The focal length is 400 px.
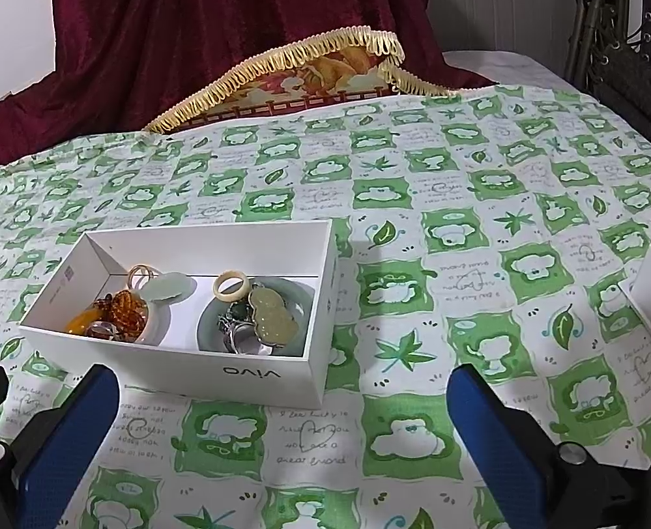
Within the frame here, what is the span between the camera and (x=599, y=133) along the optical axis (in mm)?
353

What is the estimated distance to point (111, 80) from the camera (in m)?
0.410

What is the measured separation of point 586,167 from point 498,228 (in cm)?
14.9

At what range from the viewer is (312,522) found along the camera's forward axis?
0.482 ft

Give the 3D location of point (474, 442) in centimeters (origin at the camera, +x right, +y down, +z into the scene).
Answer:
(3.6, 4.2, 8.4)

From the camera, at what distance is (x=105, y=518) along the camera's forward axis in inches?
5.79

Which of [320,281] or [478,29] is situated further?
[478,29]

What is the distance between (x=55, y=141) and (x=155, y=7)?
236 mm

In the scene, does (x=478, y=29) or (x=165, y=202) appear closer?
(x=165, y=202)

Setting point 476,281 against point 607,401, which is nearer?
point 607,401

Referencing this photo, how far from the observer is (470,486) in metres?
0.149

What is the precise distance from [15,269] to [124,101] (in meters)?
0.266

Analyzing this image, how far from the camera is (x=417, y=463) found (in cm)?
16.1

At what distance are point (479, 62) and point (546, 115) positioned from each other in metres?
0.254

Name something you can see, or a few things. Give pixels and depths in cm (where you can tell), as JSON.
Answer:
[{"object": "gold ring", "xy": [139, 276]}, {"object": "green dish", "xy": [305, 298]}, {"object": "gourd-shaped jade pendant", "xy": [273, 320], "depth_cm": 21.9}, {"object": "pale ring", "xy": [231, 286]}]

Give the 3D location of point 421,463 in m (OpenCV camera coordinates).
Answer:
(0.045, 0.089, 0.161)

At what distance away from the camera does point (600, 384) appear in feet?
0.549

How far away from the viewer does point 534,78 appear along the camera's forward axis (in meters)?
0.507
